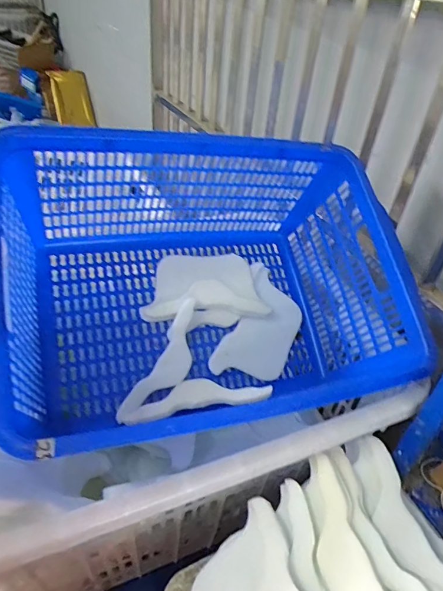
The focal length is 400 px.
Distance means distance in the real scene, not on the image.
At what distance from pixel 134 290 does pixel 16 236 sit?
0.728 feet

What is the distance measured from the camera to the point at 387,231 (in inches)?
24.81

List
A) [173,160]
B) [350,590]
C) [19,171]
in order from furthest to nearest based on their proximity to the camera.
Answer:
[173,160]
[19,171]
[350,590]

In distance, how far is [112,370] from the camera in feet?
2.133

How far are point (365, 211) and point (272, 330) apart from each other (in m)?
0.268

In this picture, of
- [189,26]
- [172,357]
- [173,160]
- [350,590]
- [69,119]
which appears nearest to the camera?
[350,590]

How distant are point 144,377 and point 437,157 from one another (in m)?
0.588

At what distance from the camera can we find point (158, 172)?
632 millimetres

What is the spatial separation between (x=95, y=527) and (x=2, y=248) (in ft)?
1.071

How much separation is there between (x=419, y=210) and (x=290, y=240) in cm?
25.1

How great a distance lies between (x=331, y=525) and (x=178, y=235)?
1.770ft

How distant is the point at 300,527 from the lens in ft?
1.545

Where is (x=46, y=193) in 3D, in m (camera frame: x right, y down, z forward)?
(-0.266, -0.155, 0.603)

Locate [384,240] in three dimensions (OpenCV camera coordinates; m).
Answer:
(0.258, -0.086, 0.625)

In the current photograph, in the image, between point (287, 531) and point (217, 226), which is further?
point (217, 226)

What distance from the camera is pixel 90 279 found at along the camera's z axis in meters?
0.704

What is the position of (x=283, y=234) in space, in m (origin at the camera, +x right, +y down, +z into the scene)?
(0.133, -0.130, 0.849)

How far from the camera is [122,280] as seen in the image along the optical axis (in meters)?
0.726

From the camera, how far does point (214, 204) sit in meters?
0.737

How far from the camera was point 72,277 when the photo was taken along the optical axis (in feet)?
2.271

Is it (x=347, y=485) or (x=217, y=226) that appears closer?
(x=347, y=485)

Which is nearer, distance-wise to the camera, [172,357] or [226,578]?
[226,578]

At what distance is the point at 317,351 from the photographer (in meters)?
0.767
